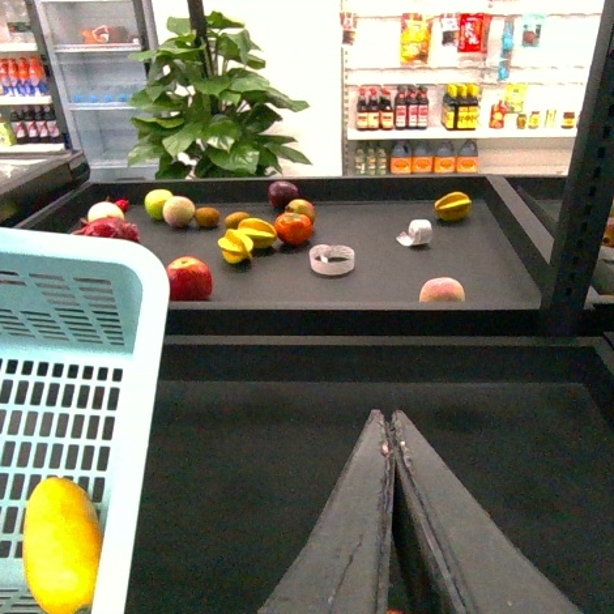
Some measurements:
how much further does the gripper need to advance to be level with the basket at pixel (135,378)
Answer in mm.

Approx. 182 millimeters.

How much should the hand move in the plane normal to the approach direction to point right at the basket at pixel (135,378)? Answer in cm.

Shift 13.2 centimeters left and 13.1 centimeters down.

